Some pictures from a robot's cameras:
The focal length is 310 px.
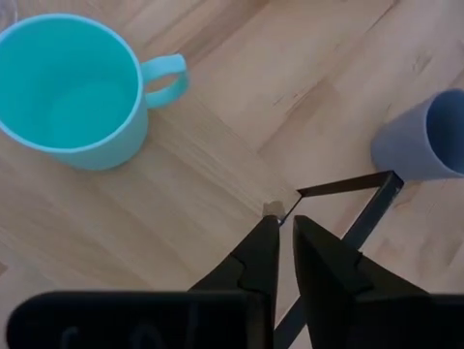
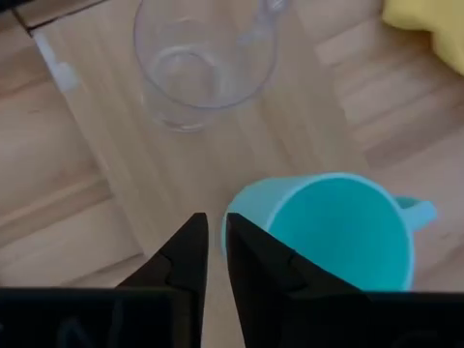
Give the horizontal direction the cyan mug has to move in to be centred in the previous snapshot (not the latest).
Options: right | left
right
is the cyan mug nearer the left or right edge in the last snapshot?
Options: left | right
right
